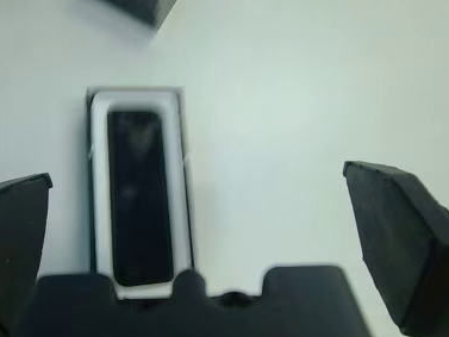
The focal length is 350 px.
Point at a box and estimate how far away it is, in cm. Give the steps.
Pixel: (95, 183)
Edges: (90, 193), (187, 191)
Span in pixels = sqrt((187 - 90)^2 + (193 - 191)^2) = 97 px
Real span: about 4.7 cm
Depth = focal length * real span / span in pixels = 350 * 4.7 / 97 = 17.0 cm
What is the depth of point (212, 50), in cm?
22.1
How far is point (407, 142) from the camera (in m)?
0.238
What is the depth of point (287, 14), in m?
0.238
